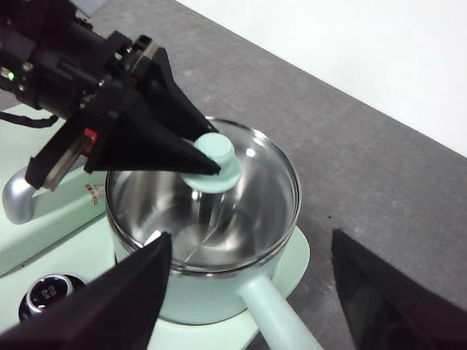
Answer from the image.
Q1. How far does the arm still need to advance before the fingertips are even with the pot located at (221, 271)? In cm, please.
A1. 9.9

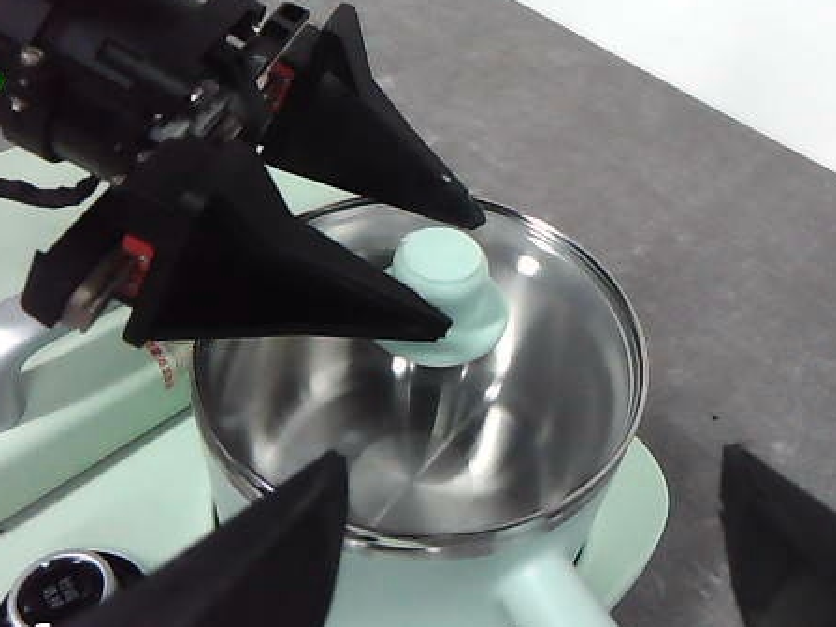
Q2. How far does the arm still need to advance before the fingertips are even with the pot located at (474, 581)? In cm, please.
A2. 10.7

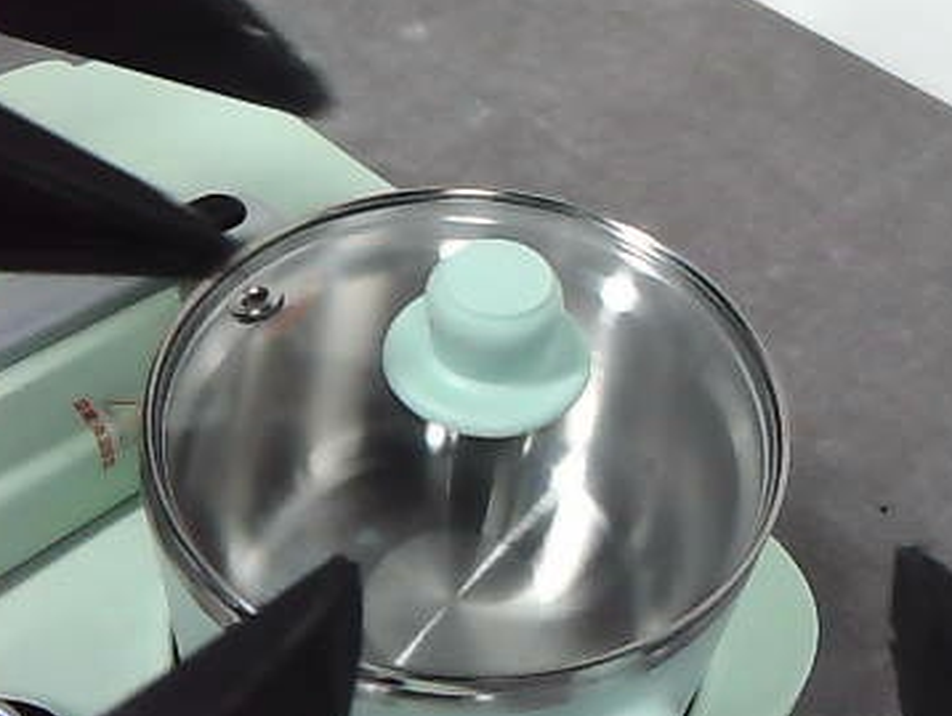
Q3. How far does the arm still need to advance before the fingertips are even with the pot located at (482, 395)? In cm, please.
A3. 14.7

